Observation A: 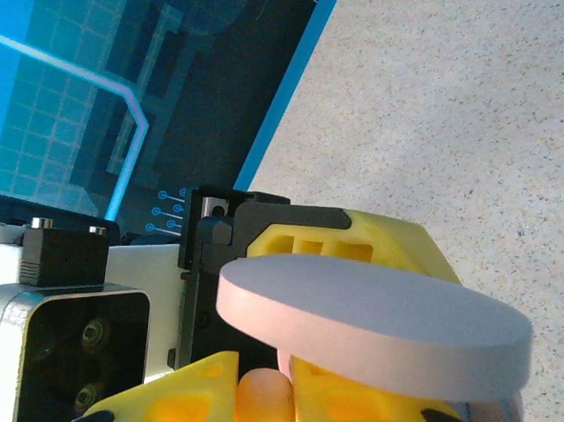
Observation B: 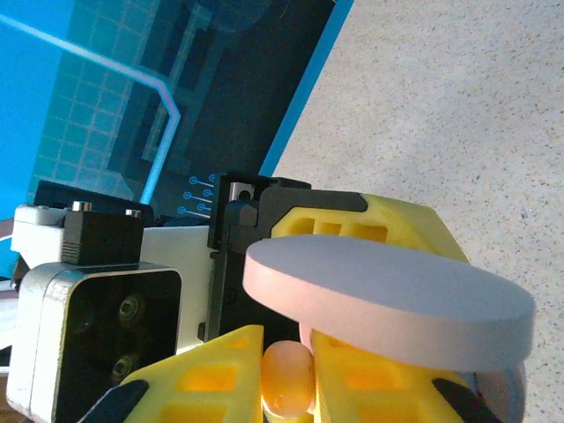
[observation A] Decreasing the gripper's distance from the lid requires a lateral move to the right.
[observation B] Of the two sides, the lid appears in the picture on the right.
